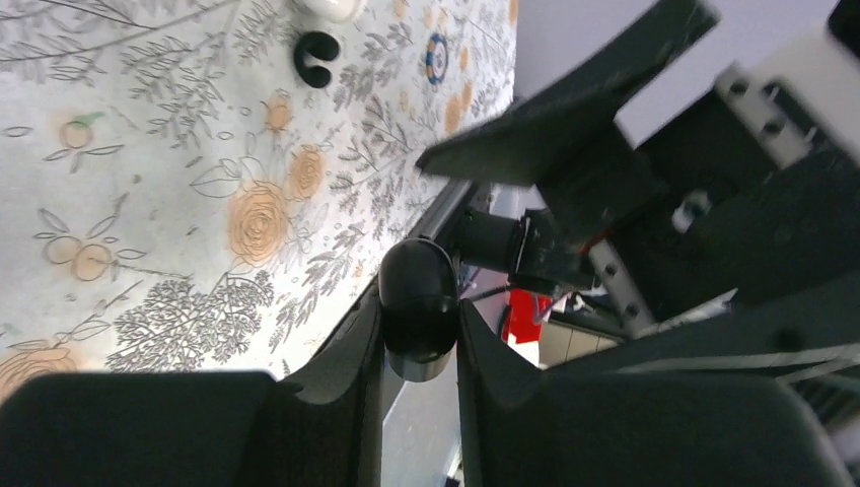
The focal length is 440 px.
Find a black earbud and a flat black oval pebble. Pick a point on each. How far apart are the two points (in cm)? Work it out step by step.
Black earbud: pixel (318, 52), depth ~ 21.7 cm
Flat black oval pebble: pixel (416, 299), depth ~ 12.3 cm
Difference across the image ~ 12.4 cm
Depth difference = 21.7 - 12.3 = 9.4 cm
Straight-line distance = sqrt(difference across the image**2 + depth difference**2) = sqrt(12.4**2 + 9.4**2) = 15.6 cm
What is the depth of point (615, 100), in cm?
17.4
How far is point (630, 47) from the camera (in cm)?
16.8
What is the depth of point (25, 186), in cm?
12.5
